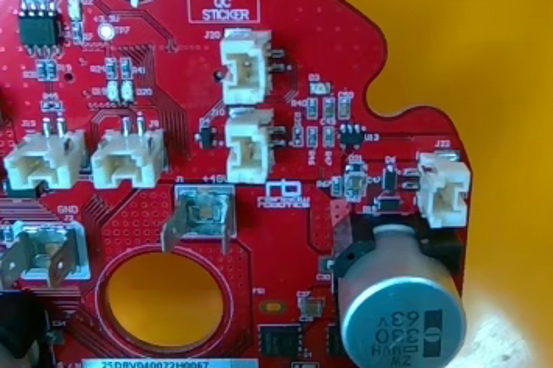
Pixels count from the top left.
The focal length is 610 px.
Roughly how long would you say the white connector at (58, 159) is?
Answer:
Approx. 10 millimetres
